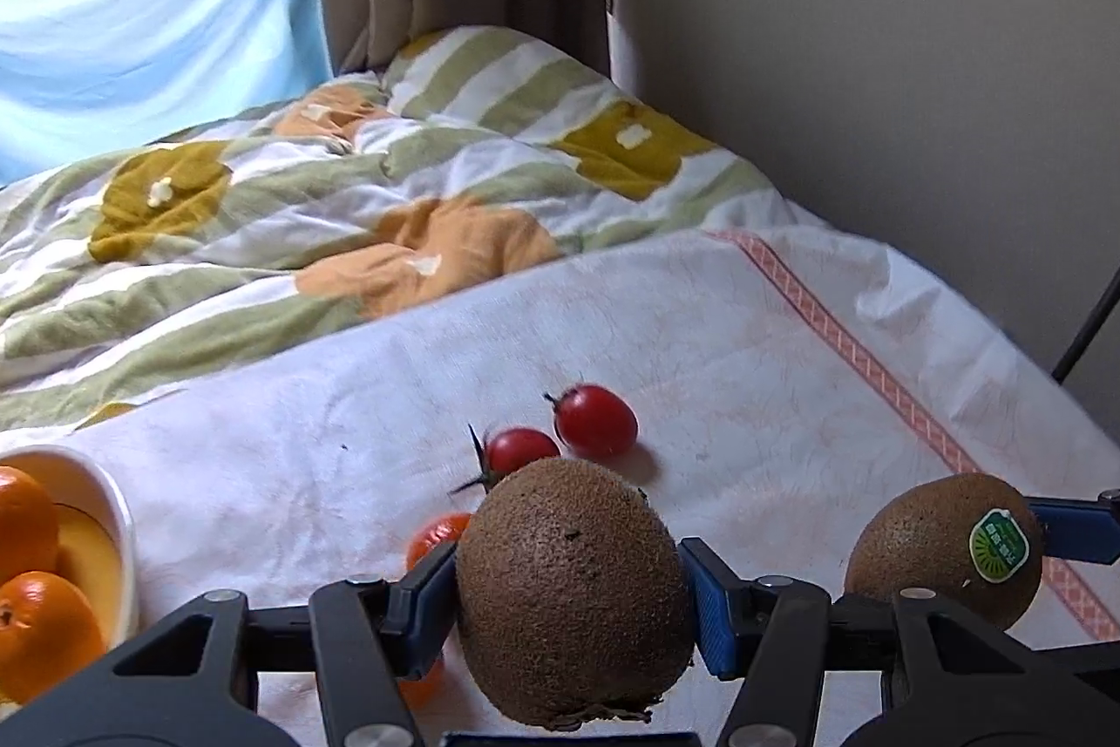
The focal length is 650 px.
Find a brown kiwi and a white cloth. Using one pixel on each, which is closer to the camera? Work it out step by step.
Brown kiwi: at (573, 632), depth ≈ 11.4 cm
White cloth: at (756, 361), depth ≈ 33.6 cm
Compare the depths: 11.4 < 33.6
Closer: brown kiwi
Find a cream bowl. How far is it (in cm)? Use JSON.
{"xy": [119, 519], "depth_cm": 22.3}
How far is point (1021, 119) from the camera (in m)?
0.58
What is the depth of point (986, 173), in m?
0.66
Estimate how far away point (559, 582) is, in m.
0.12
